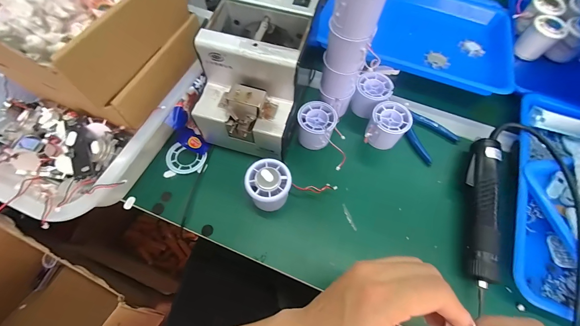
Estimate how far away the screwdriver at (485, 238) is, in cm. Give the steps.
Edges: (484, 138), (481, 316)
True size parallel to the image plane ≈ 24.1 cm
Size in the image = √((484 − 481)² + (316 − 138)²) = 178 px
Focal length ≈ 260 px
Distance from the camera = focal length × true size / size in the image = 260 × 24.1 / 178 = 35.2 cm
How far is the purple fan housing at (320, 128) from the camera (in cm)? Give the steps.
Edges: (317, 100), (317, 150)
True size parallel to the image plane ≈ 7.5 cm
Size in the image = 150 − 100 = 50 px
Distance from the camera = focal length × true size / size in the image = 260 × 7.5 / 50 = 39.0 cm
